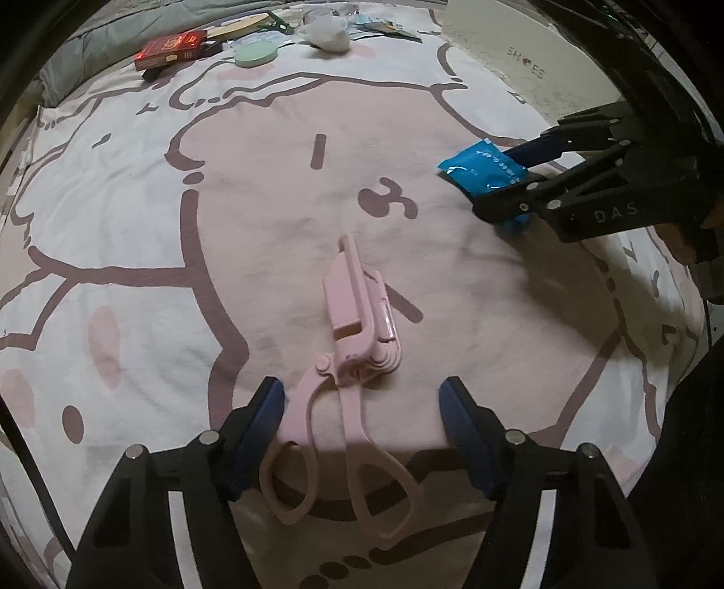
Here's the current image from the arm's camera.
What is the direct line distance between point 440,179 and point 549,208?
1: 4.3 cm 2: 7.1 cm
2
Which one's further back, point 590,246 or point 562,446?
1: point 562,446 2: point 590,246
2
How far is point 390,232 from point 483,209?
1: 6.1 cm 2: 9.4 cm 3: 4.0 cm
1
